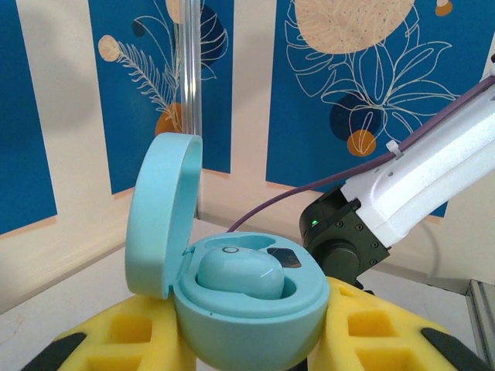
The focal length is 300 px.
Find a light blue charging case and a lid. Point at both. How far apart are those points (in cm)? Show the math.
Light blue charging case: pixel (236, 331), depth ~ 6.0 cm
Lid: pixel (167, 183), depth ~ 5.9 cm
Difference across the image ~ 3.2 cm
Depth difference = 6.0 - 5.9 = 0.1 cm
Distance = sqrt(difference across the image**2 + depth difference**2) = sqrt(3.2**2 + 0.1**2) = 3.2 cm
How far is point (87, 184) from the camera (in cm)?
63.1
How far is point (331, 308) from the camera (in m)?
0.07
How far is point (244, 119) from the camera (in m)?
0.80
